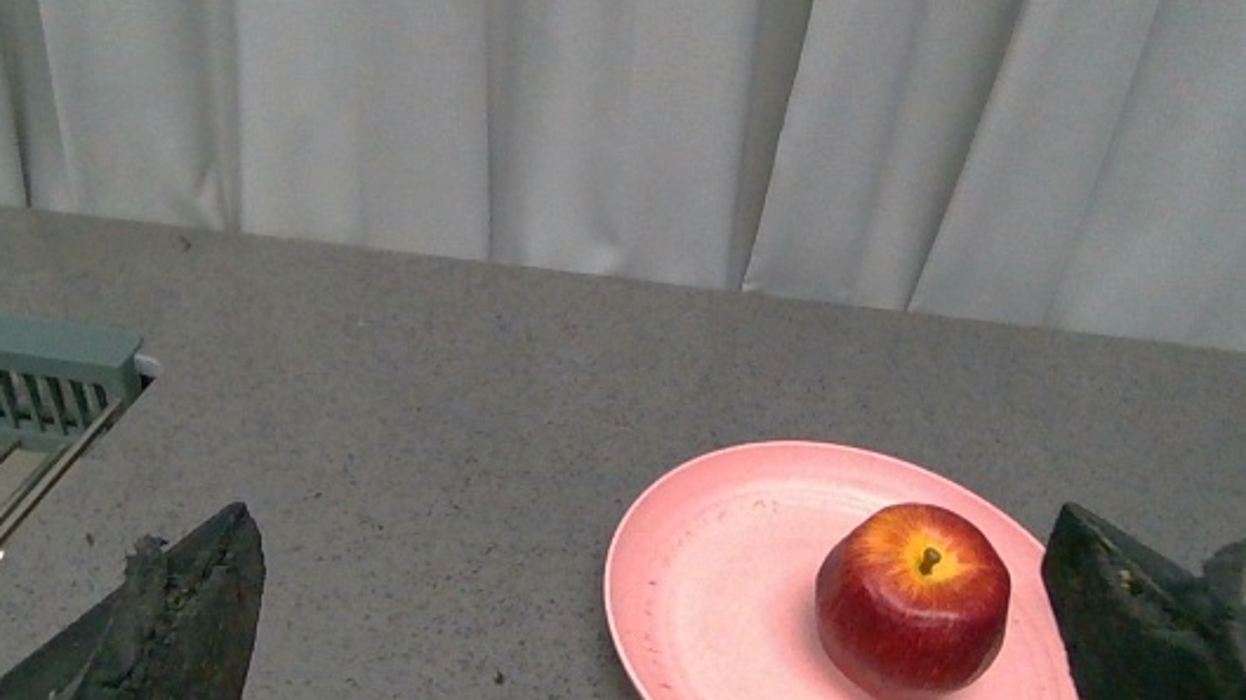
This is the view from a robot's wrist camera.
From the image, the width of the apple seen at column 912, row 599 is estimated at 8.4 cm.
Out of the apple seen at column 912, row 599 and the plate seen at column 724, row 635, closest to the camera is the apple.
